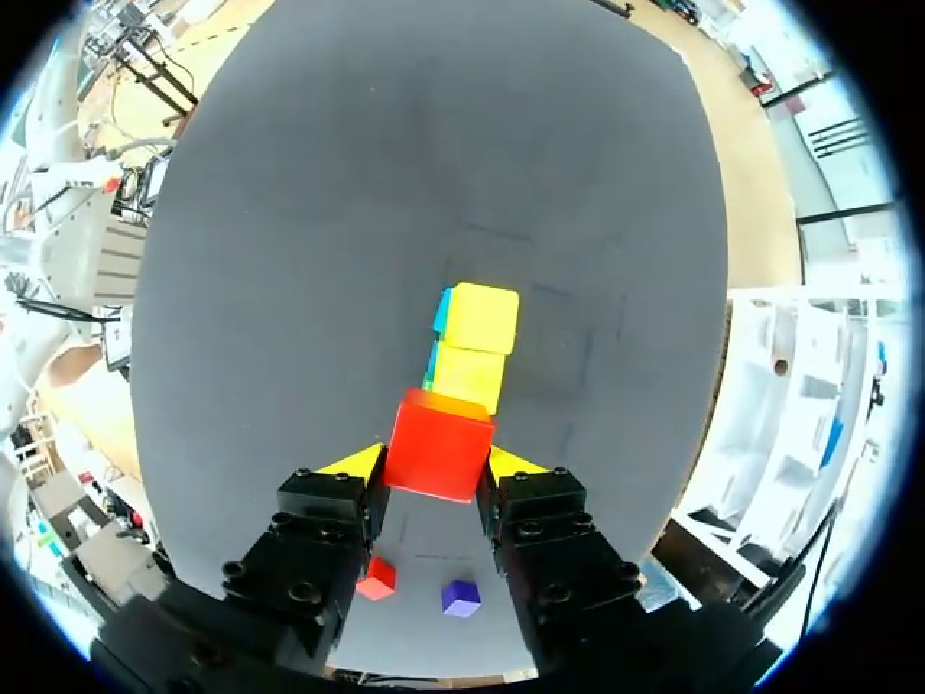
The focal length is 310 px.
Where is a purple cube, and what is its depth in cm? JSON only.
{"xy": [460, 596], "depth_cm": 22.5}
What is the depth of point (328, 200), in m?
0.213
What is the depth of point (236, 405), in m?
0.217
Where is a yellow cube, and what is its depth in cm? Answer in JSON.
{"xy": [483, 311], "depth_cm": 14.0}
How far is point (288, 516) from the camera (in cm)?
6.4
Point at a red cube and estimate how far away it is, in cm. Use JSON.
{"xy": [441, 434], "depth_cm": 8.8}
